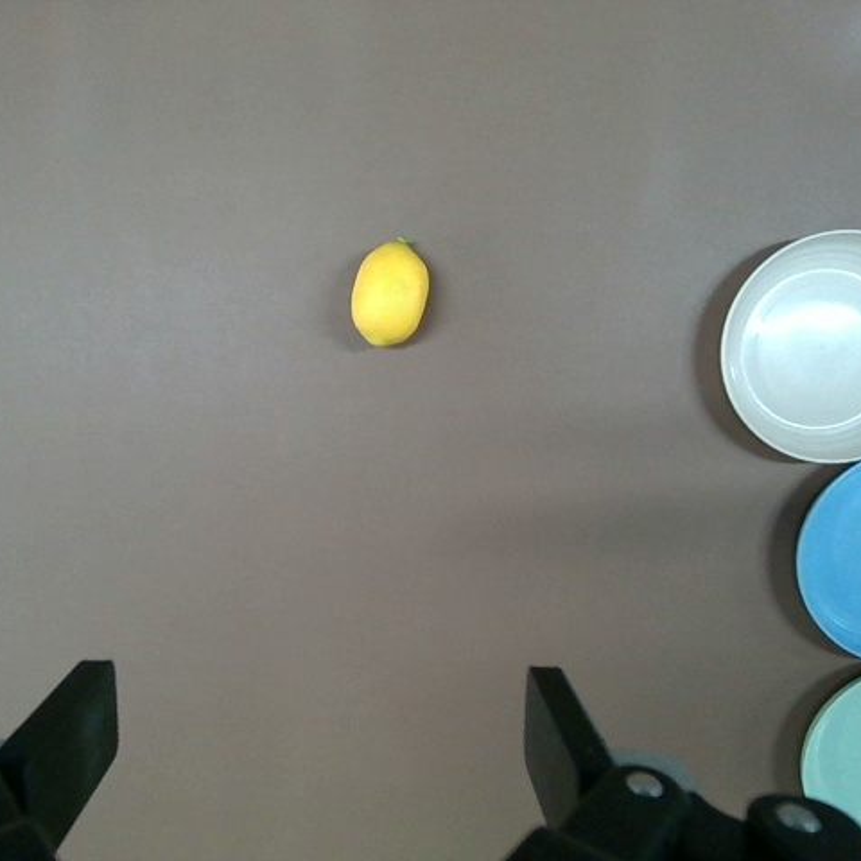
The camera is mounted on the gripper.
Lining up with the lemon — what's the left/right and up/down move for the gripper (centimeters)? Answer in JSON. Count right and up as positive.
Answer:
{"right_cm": 2.9, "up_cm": 14.5}
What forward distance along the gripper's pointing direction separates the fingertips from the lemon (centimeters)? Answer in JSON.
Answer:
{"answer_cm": 41.3}
